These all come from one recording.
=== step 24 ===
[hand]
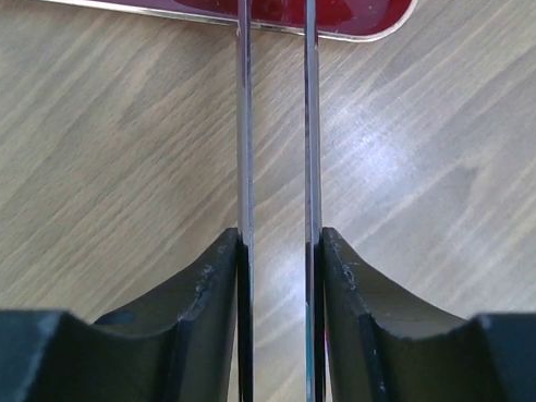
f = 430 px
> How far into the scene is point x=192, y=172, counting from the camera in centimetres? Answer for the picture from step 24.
21.8 cm
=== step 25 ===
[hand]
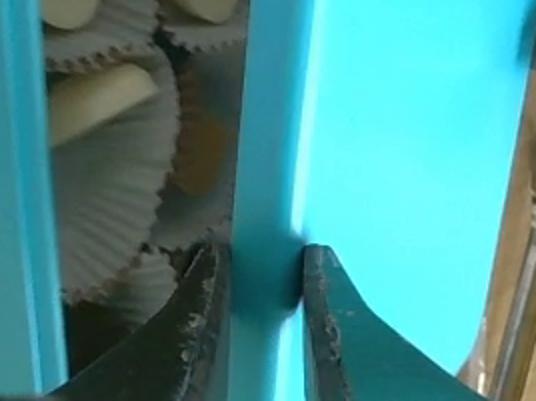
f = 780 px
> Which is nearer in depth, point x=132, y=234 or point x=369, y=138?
Point x=369, y=138
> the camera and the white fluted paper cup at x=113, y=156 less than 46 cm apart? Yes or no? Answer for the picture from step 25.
Yes
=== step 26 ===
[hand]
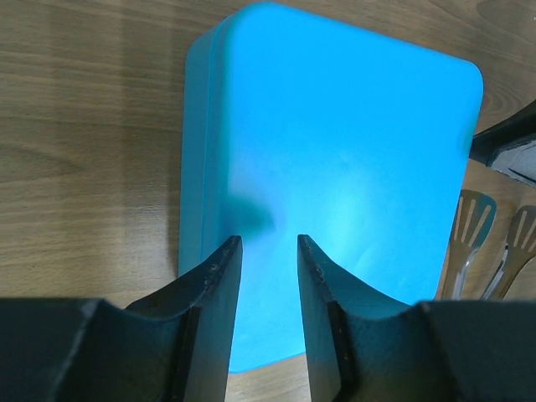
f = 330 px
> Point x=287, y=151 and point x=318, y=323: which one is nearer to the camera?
Point x=318, y=323
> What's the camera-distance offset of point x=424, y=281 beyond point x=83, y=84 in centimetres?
6.2 cm
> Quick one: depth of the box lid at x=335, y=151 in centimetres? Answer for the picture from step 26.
16.8 cm
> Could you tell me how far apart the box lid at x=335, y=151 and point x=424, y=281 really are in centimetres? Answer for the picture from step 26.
13.1 cm
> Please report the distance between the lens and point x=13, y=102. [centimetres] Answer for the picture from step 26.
16.1 cm
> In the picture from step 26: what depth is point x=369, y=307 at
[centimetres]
7.1 cm
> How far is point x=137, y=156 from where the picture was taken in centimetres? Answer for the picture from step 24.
21.6 cm
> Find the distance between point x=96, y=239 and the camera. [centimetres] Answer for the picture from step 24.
22.0 cm
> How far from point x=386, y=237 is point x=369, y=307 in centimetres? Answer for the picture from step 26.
14.0 cm
